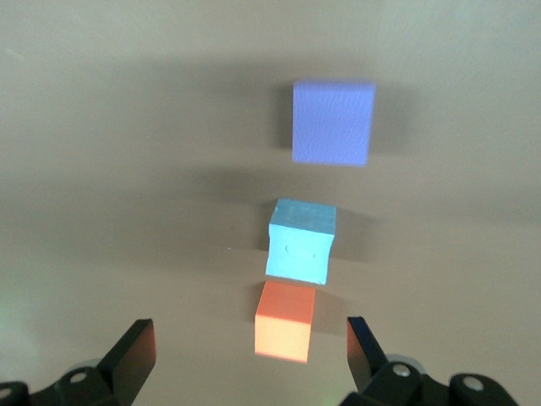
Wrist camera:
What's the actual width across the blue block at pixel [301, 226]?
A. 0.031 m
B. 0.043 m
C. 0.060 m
C. 0.060 m
